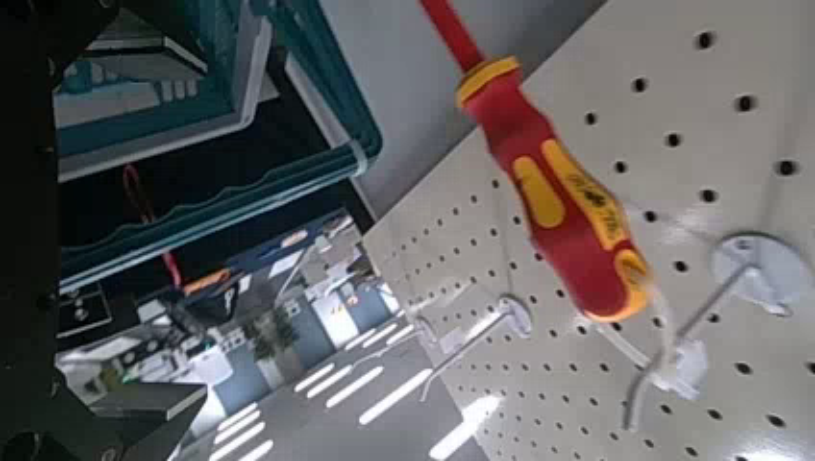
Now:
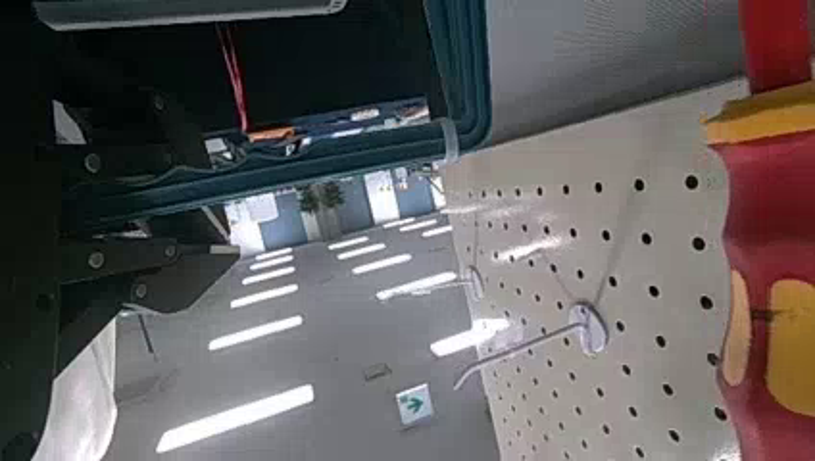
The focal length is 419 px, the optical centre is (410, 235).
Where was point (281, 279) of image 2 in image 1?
[252, 441]
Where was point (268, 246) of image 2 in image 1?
[229, 410]
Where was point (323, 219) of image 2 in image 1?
[283, 361]
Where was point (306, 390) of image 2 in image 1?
out of view
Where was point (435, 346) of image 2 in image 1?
[433, 452]
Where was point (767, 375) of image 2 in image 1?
[533, 213]
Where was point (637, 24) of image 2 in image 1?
[454, 84]
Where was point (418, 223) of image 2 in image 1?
[379, 333]
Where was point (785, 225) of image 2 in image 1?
[501, 131]
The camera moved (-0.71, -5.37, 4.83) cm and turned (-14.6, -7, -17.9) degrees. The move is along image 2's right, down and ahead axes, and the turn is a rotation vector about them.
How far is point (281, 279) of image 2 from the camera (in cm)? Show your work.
Same point in image 1: (252, 441)
Lens distortion: small
Without the rotation = (252, 441) rotated by (14.6, 7, 17.9) degrees = (283, 274)
Disparity in y = 274 - 279 = -5 px, too small to triangulate
Depth by eye ~ 558.2 cm
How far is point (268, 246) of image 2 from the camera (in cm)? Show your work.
Same point in image 1: (229, 410)
Lens distortion: small
Without the rotation = (229, 410) rotated by (14.6, 7, 17.9) degrees = (270, 242)
Disparity in y = 242 - 246 = -4 px, too small to triangulate
Depth by eye ~ 668.4 cm
